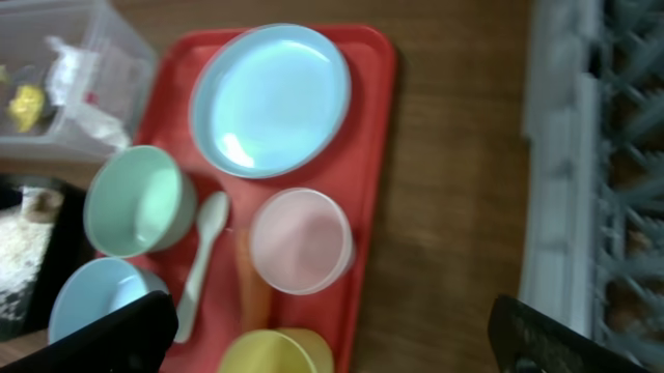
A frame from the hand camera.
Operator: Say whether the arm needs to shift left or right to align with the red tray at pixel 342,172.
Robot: right
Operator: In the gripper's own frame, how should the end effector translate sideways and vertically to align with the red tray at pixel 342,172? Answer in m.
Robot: right 0.013 m; down 0.058 m
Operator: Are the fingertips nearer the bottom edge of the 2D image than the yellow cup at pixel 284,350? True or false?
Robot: false
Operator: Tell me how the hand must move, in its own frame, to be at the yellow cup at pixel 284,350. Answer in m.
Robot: left 0.038 m; down 0.174 m; forward 0.128 m
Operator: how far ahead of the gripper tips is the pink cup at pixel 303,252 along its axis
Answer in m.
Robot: 0.196 m
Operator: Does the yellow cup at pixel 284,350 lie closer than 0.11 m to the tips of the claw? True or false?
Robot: false
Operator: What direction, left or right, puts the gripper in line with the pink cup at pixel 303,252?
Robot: left
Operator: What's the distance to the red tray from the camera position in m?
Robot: 0.342 m
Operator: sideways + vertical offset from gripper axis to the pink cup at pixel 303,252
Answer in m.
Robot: left 0.025 m; down 0.121 m
